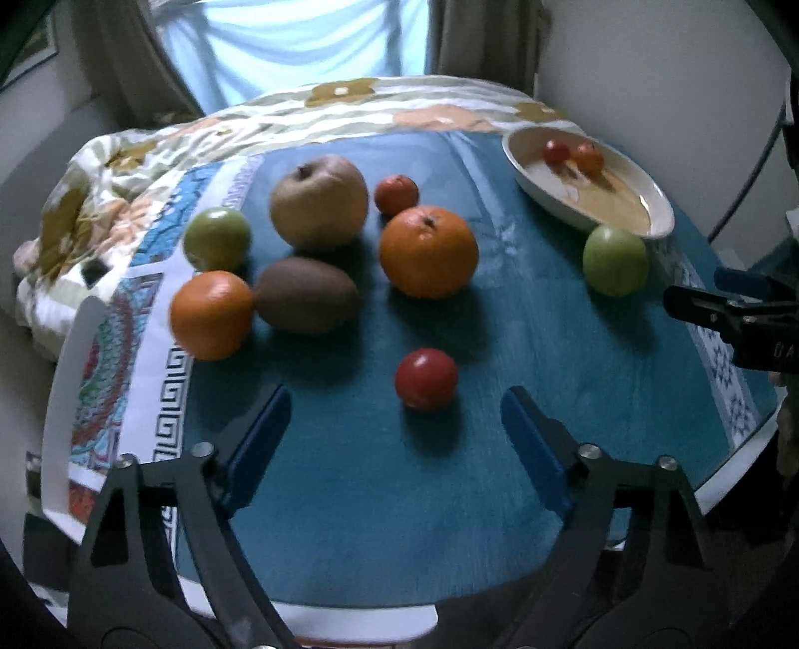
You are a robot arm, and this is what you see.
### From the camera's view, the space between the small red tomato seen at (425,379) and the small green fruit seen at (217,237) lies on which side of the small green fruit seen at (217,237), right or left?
Right

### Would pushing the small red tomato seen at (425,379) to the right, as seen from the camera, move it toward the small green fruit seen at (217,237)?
No

